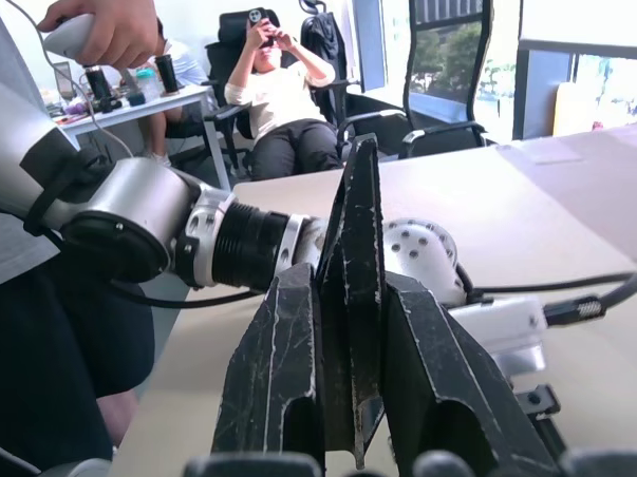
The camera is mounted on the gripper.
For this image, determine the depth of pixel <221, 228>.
~263 millimeters

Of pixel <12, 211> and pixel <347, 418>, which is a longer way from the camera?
pixel <12, 211>

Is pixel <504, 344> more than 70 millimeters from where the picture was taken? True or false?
true

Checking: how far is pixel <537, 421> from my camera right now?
~201 millimeters

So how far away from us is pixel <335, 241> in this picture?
~85 millimeters

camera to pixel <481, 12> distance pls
~1219 millimeters

